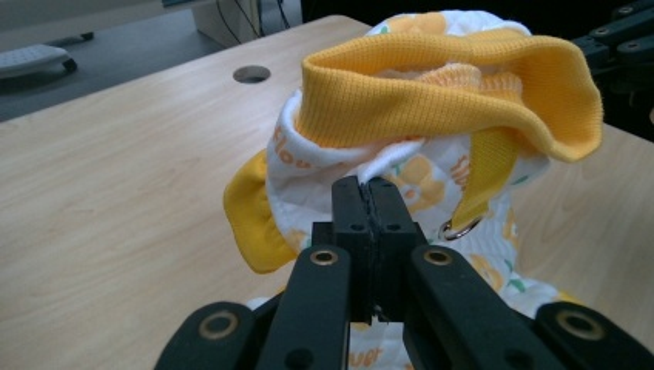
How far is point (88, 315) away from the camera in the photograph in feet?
0.726

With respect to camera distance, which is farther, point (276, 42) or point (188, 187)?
point (276, 42)

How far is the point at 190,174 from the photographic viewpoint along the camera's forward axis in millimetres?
313

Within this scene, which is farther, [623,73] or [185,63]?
[185,63]

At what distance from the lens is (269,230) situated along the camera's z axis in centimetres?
13.6

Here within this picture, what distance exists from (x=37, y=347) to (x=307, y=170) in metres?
0.228

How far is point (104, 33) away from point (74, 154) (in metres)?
1.834

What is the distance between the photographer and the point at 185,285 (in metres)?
0.238

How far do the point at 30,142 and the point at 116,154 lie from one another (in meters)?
0.094

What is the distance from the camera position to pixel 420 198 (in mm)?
104

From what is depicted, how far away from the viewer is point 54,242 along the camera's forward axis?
0.258m

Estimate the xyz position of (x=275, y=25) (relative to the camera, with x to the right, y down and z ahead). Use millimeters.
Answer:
(-263, -811, 1690)

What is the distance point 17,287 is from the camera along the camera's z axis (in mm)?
233

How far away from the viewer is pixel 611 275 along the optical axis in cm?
25.4

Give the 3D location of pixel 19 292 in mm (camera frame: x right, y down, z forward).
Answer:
(-213, 74, 231)

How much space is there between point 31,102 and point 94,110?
1.291m

